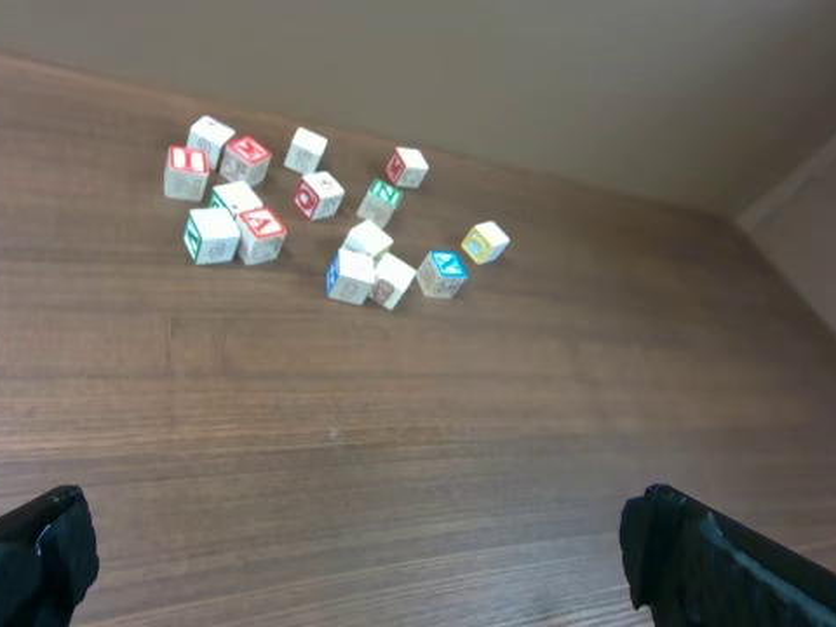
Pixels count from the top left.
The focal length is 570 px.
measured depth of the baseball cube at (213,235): 0.412 meters
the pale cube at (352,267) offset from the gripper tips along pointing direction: 0.349 meters
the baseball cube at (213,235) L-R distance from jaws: left 0.111 meters
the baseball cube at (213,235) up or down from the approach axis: down
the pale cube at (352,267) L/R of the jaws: left
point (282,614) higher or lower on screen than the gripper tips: lower
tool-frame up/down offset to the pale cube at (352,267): down 0.092 meters
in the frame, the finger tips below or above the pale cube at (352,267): below
